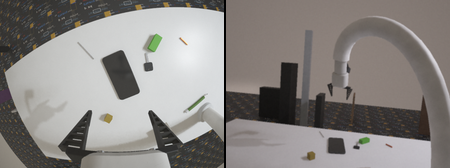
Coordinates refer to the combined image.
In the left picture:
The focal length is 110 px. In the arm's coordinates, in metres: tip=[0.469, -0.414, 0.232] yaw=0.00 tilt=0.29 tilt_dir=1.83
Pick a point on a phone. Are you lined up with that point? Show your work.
Phone: at (121, 75)
Spot straight below the gripper: (120, 77)
Error right in the picture ~ 0.001 m
Error up in the picture ~ 0.009 m
Picture right, in the arm's axes = (cos(yaw), sin(yaw)) = (cos(0.00), sin(0.00)) = (1.000, 0.000)
Picture up, in the arm's axes = (-sin(yaw), cos(yaw)) = (0.000, 1.000)
Move = error right * picture right + error up * picture up = 0.001 * (1.000, 0.000) + 0.009 * (0.000, 1.000) = (0.001, 0.009) m
Target = tip + move = (0.469, -0.414) + (0.001, 0.009) = (0.470, -0.405) m
Length of the move = sqrt(0.001**2 + 0.009**2) = 0.009 m
Lined up (within 0.02 m)? 0.009 < 0.02, so yes
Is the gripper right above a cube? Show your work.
Cube: at (108, 118)
Spot straight below the gripper: (120, 77)
Error right in the picture ~ -0.035 m
Error up in the picture ~ -0.133 m
Picture right, in the arm's axes = (cos(yaw), sin(yaw)) = (cos(0.00), sin(0.00)) = (1.000, 0.000)
Picture up, in the arm's axes = (-sin(yaw), cos(yaw)) = (0.000, 1.000)
Move = error right * picture right + error up * picture up = -0.035 * (1.000, 0.000) + (-0.133) * (0.000, 1.000) = (-0.035, -0.133) m
Target = tip + move = (0.469, -0.414) + (-0.035, -0.133) = (0.434, -0.547) m
Length of the move = sqrt((-0.035)**2 + (-0.133)**2) = 0.138 m
Lined up (within 0.02 m)? 0.138 >= 0.02, so no
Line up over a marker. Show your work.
Marker: at (195, 104)
Spot straight below the gripper: (120, 77)
Error right in the picture ~ 0.297 m
Error up in the picture ~ -0.086 m
Picture right, in the arm's axes = (cos(yaw), sin(yaw)) = (cos(0.00), sin(0.00)) = (1.000, 0.000)
Picture up, in the arm's axes = (-sin(yaw), cos(yaw)) = (0.000, 1.000)
Move = error right * picture right + error up * picture up = 0.297 * (1.000, 0.000) + (-0.086) * (0.000, 1.000) = (0.297, -0.086) m
Target = tip + move = (0.469, -0.414) + (0.297, -0.086) = (0.766, -0.500) m
Length of the move = sqrt(0.297**2 + (-0.086)**2) = 0.309 m
Lined up before moving (within 0.02 m)? 0.309 >= 0.02, so no
